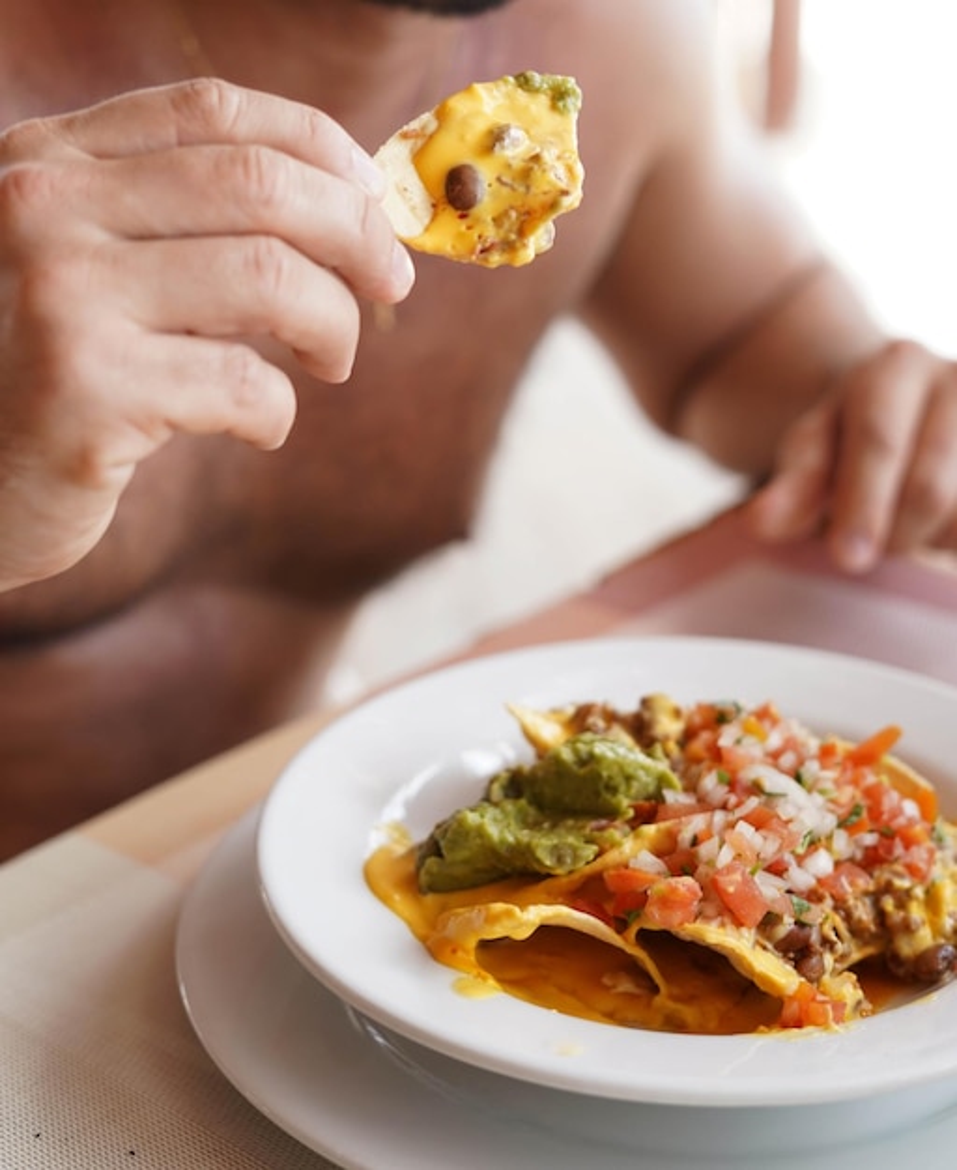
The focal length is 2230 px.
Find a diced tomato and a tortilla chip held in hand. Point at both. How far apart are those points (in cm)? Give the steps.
Diced tomato: at (741, 894), depth ≈ 51.9 cm
Tortilla chip held in hand: at (486, 171), depth ≈ 53.4 cm
Offset across the image ≈ 18.1 cm
Depth offset = 53.4 - 51.9 = 1.5 cm
Straight-line distance = sqrt(offset across the image^2 + depth offset^2) = sqrt(18.1^2 + 1.5^2) = 18.2 cm
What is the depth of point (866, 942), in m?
0.54
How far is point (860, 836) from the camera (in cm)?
55.8
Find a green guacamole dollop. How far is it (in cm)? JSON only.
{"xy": [544, 815], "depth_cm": 56.0}
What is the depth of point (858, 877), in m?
0.55
